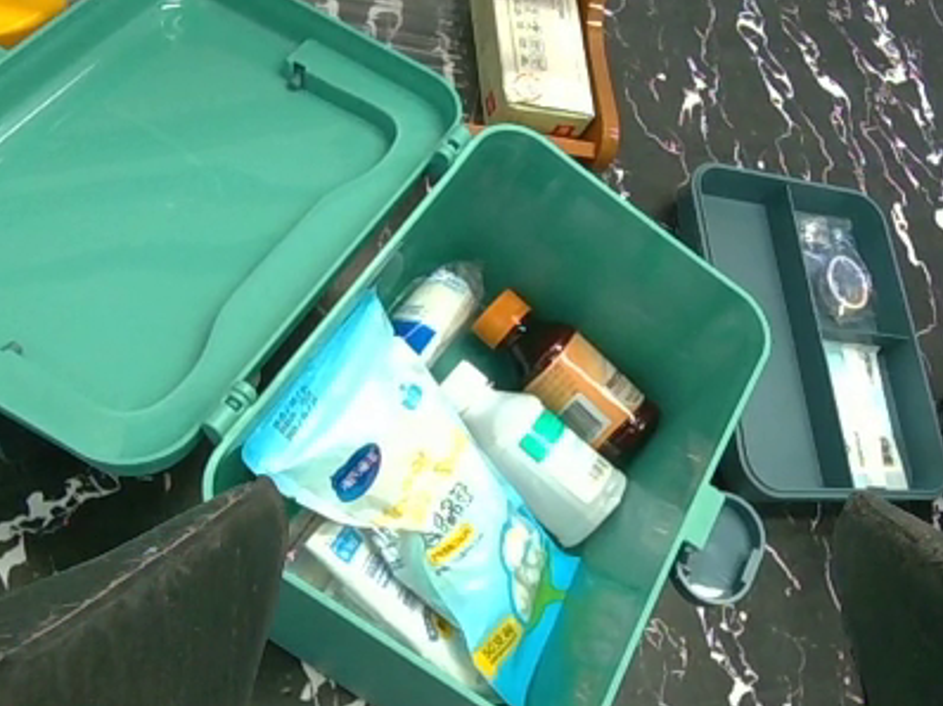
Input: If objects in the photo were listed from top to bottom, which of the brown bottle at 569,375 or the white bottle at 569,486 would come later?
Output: the white bottle
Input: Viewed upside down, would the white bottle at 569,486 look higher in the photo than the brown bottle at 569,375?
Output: yes
